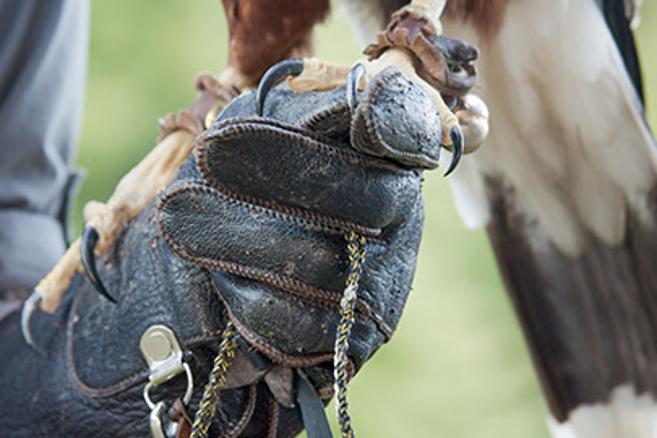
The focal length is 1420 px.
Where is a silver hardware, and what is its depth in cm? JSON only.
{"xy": [163, 360], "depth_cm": 46.6}
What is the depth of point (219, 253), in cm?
43.0
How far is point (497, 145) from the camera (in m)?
0.565
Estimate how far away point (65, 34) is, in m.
0.668
